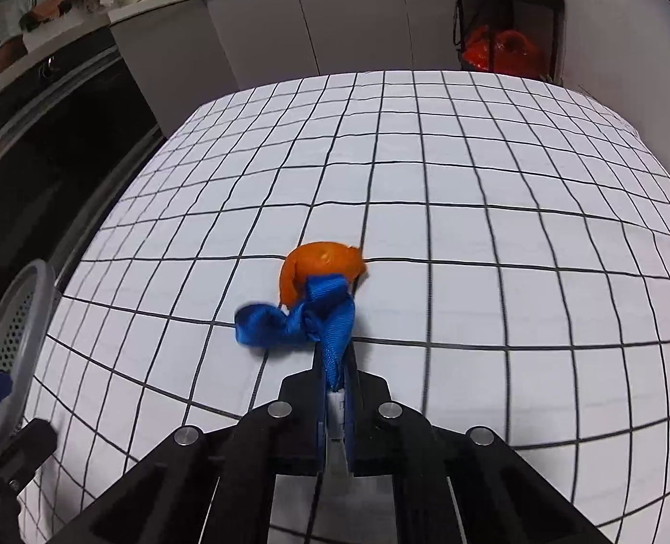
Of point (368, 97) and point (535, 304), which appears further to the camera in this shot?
point (368, 97)

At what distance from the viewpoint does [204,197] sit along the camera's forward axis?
23.9 centimetres

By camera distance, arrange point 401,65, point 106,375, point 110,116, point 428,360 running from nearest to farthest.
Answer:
point 428,360, point 106,375, point 110,116, point 401,65

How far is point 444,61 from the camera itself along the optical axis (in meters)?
0.802

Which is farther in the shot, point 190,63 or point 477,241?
point 190,63

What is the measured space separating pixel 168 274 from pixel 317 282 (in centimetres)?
13.6

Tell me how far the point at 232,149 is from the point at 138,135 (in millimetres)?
570

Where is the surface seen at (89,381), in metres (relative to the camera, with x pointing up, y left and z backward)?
(-0.078, 0.180, -0.149)

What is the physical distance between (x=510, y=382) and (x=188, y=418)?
158 mm

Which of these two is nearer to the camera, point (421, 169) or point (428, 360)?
point (428, 360)

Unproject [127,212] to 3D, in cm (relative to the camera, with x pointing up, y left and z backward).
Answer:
(7.1, 23.4, -27.0)

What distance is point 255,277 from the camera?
17.1cm

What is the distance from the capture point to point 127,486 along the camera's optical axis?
4.0 centimetres

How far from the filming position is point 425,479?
0.049 m

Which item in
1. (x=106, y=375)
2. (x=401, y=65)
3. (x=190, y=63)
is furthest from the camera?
(x=401, y=65)

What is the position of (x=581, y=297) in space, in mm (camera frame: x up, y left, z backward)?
(-12, -137, -121)

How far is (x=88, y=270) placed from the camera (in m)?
0.228

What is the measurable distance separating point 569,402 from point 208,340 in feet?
0.624

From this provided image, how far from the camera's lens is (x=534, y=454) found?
87mm

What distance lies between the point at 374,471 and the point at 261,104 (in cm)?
41.6

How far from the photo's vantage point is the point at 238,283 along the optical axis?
0.171 meters

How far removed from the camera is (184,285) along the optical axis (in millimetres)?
181

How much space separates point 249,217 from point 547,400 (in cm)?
21.4
